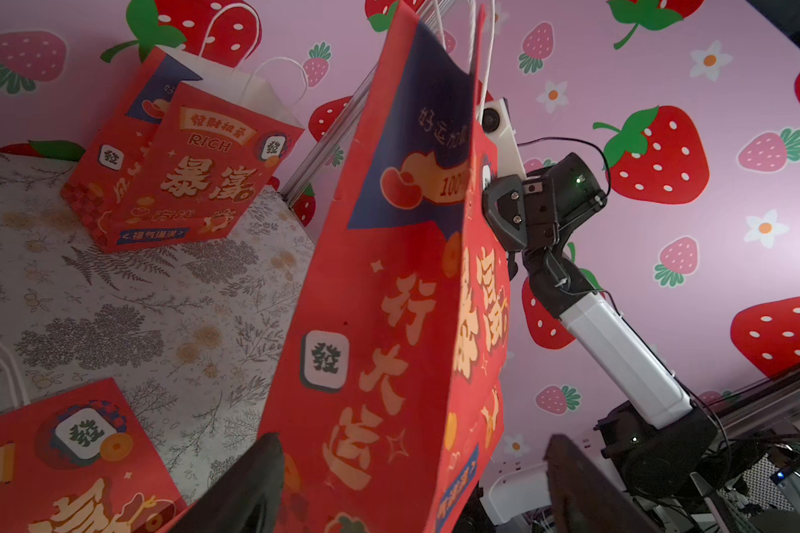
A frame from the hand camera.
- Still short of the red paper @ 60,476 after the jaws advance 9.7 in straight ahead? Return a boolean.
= False
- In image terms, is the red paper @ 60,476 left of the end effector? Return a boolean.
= True
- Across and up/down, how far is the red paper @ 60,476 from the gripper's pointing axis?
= Left by 13.3 in, then down by 8.9 in
